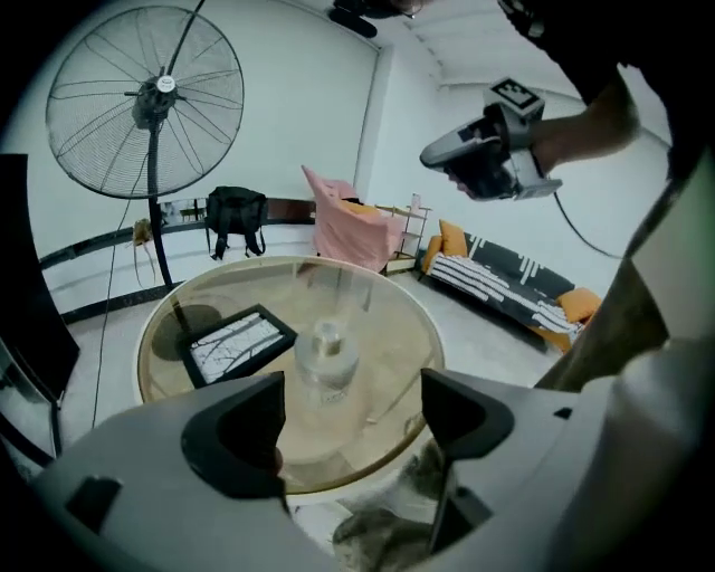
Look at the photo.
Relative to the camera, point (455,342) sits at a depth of 102.6 cm.
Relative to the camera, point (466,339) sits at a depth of 106.6 cm.
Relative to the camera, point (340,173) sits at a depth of 151.1 cm.
